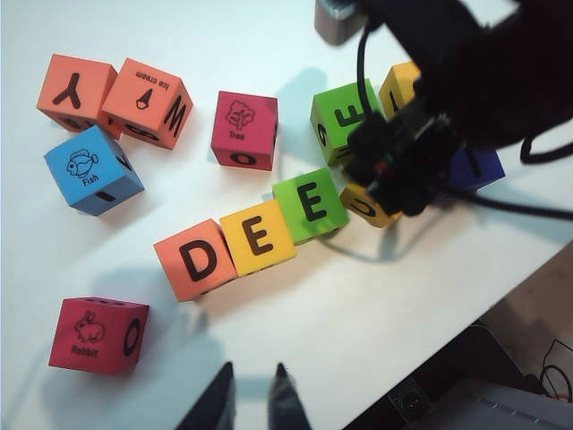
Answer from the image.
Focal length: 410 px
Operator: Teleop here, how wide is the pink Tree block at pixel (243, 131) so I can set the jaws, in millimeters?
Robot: 52 mm
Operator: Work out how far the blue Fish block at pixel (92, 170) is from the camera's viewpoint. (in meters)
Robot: 0.331 m
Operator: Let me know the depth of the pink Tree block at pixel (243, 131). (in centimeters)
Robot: 34.1 cm
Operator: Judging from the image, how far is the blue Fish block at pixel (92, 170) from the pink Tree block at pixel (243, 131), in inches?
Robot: 5.0 in
